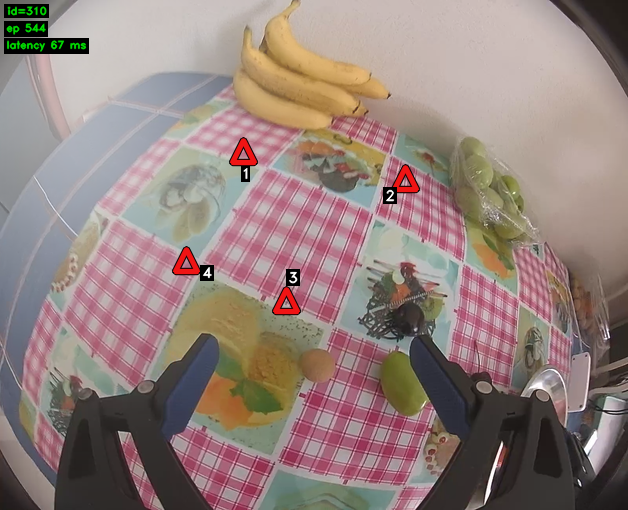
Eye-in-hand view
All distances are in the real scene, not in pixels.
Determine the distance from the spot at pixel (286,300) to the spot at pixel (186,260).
9.6cm.

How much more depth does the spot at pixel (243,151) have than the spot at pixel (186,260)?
5.7cm.

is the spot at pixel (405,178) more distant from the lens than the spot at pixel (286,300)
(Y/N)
Y.

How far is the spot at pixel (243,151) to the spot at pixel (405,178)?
20.9cm.

